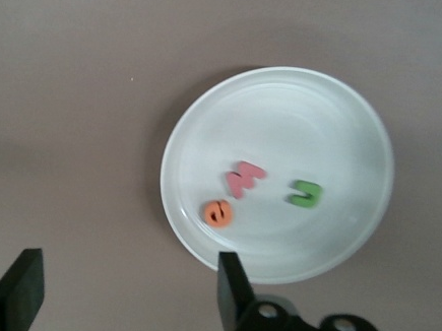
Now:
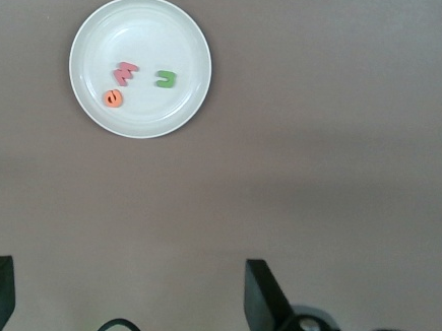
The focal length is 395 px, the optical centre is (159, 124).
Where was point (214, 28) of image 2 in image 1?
[395, 125]
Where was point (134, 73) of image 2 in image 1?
[258, 180]
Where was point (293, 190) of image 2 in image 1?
out of view
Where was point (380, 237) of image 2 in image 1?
out of view
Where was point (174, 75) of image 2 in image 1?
[319, 190]
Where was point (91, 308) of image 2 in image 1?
out of view
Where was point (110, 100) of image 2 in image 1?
[214, 216]
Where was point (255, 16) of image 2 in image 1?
out of view
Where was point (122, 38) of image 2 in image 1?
[248, 124]
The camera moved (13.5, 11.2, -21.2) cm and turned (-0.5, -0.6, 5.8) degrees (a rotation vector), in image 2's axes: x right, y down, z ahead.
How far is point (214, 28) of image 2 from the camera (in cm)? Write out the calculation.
In image 1: (395, 125)
Lens distortion: small
Corrected for the turn = (395, 125) rotated by (0.5, 0.6, -5.8) degrees = (399, 97)
Parallax in x = 399 - 214 = 185 px
Pixels from centre = 399 - 159 = 240 px
Depth = (focal length · move right - pixels from centre · move ahead) / parallax = (395 · 13.5 - 240 · (-21.2)) / 185 = (5332.5 - (-5088)) / 185 = 10420.5 / 185 = 56.3 cm
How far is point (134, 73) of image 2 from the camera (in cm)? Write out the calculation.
In image 1: (258, 180)
Lens distortion: small
Corrected for the turn = (258, 180) rotated by (0.5, 0.6, -5.8) degrees = (267, 166)
Parallax in x = 267 - 134 = 133 px
Pixels from centre = 267 - 159 = 108 px
Depth = (focal length · move right - pixels from centre · move ahead) / parallax = (395 · 13.5 - 108 · (-21.2)) / 133 = (5332.5 - (-2289.6)) / 133 = 7622.1 / 133 = 57.3 cm
